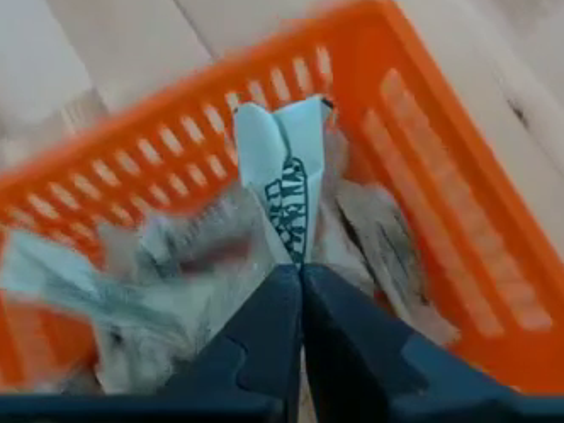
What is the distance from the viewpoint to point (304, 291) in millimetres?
93

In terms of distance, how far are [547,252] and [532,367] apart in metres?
0.034

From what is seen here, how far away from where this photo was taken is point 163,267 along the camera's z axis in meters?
0.159

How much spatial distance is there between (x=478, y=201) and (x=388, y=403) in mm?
89

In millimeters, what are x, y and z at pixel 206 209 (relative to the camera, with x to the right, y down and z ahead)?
(-25, -1, 178)

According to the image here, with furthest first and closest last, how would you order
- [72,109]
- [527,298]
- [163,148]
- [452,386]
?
[72,109] > [163,148] > [527,298] > [452,386]

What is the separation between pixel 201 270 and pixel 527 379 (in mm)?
93

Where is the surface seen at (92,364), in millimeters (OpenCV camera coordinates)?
(-64, 51, 183)

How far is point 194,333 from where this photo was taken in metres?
0.157

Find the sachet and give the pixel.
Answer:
[291, 250]

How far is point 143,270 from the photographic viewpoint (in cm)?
15.6

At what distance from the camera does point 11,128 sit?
0.683ft

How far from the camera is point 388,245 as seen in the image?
168 millimetres

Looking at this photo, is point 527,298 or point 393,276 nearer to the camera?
point 527,298

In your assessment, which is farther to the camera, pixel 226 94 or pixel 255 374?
pixel 226 94

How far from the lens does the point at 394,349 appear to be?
0.071 meters

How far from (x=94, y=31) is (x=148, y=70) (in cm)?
3.0

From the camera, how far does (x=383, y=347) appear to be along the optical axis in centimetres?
7.2
